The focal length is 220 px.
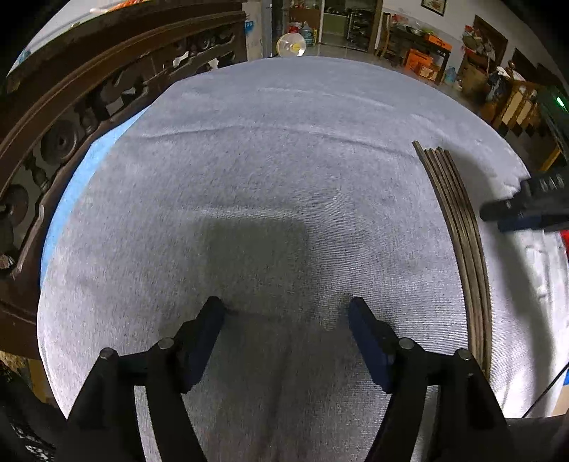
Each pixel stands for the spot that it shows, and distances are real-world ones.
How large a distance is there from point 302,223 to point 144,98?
395mm

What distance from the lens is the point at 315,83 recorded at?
0.813 feet

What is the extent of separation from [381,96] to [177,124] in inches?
10.98

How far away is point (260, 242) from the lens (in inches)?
5.17

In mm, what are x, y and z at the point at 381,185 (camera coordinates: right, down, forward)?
(77, -46, 155)

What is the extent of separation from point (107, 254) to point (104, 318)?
4.8 centimetres

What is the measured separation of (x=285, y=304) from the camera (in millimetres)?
115

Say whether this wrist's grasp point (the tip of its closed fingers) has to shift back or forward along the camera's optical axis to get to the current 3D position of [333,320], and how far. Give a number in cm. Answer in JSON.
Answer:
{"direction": "back", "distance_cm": 2.0}

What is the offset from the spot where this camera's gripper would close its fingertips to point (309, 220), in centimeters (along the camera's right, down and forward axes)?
(1.7, -5.0, 0.8)

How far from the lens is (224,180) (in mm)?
154

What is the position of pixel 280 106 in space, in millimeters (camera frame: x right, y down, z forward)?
(-4, -152, 208)

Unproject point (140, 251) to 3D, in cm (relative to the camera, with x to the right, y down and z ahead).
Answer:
(-9.7, 0.5, 12.6)

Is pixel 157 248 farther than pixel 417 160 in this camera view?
No

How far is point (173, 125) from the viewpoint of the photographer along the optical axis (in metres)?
0.194

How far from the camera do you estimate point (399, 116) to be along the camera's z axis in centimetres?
21.7

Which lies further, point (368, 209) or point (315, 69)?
point (315, 69)

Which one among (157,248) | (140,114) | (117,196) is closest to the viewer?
(157,248)

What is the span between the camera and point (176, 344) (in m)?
0.072

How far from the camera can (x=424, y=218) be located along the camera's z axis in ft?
0.468

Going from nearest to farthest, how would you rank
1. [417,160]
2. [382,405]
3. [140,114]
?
1. [382,405]
2. [417,160]
3. [140,114]

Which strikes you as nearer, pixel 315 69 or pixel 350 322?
pixel 350 322

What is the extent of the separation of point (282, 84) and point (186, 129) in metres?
0.150

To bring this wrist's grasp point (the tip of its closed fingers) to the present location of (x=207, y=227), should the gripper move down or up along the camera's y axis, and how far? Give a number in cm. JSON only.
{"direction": "up", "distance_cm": 4.5}

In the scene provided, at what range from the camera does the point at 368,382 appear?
0.094 meters

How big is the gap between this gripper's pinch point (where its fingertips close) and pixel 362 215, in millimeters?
77

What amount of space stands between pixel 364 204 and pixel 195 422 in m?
0.175

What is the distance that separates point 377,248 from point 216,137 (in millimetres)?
167
